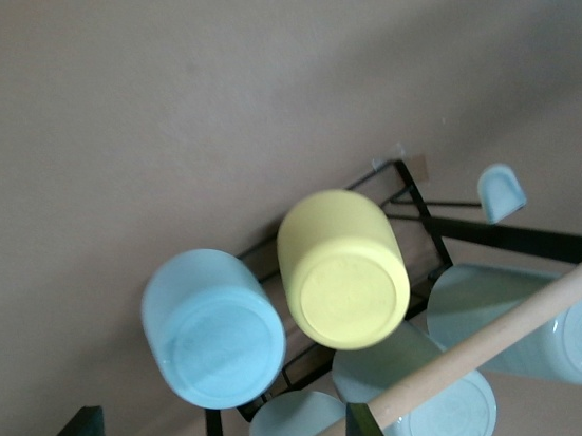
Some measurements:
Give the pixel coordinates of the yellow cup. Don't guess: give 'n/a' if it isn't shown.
(344, 269)
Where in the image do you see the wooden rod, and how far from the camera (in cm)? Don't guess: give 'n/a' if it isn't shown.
(418, 385), 18.5 cm
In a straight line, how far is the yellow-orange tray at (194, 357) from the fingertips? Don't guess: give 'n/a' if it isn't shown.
n/a
